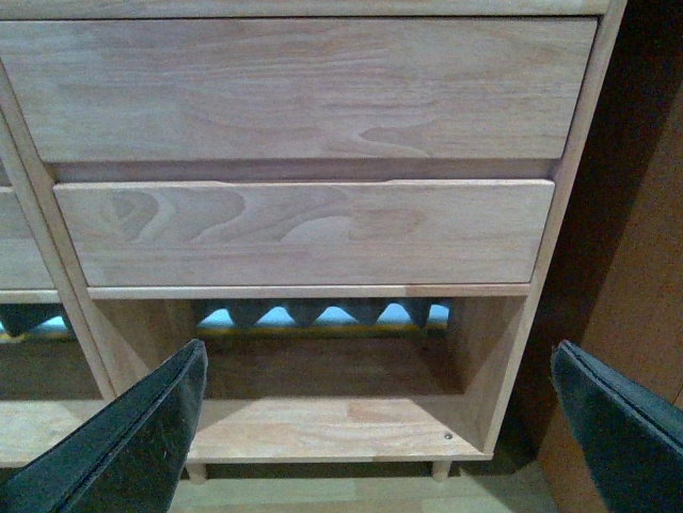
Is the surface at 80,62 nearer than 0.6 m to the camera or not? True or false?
true
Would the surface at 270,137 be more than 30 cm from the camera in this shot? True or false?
true
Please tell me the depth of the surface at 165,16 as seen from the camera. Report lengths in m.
0.370 m
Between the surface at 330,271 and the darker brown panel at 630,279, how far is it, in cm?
38.9 cm
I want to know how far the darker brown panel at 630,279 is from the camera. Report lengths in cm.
54.6 cm
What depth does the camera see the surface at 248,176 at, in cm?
46.2 cm
